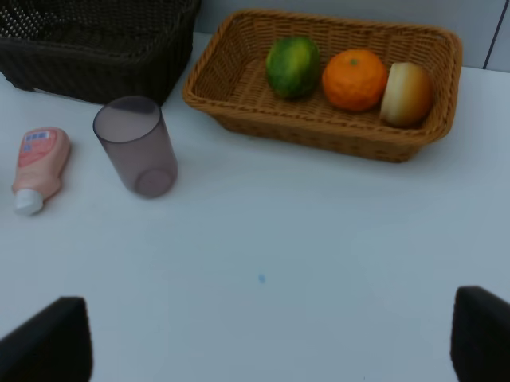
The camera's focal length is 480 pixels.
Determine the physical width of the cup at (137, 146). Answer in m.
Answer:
~0.058 m
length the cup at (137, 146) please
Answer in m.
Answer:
~0.101 m
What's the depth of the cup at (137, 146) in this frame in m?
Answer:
~0.420 m
